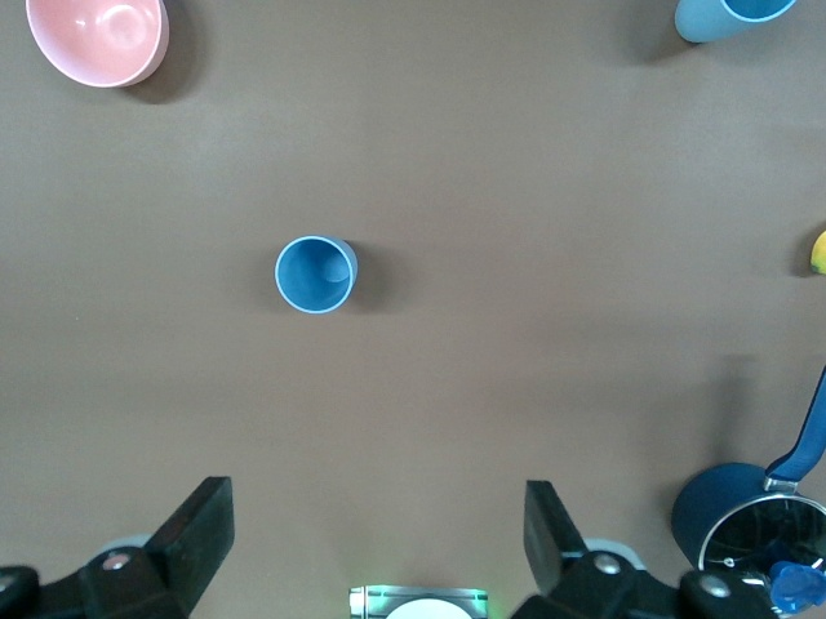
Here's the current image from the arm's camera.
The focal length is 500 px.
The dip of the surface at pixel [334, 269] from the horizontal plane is 7°.
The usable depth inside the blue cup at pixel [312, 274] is 0.102 metres.
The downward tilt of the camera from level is 77°.
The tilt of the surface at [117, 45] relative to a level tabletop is 8°.
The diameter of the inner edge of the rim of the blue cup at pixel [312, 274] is 0.072 metres.
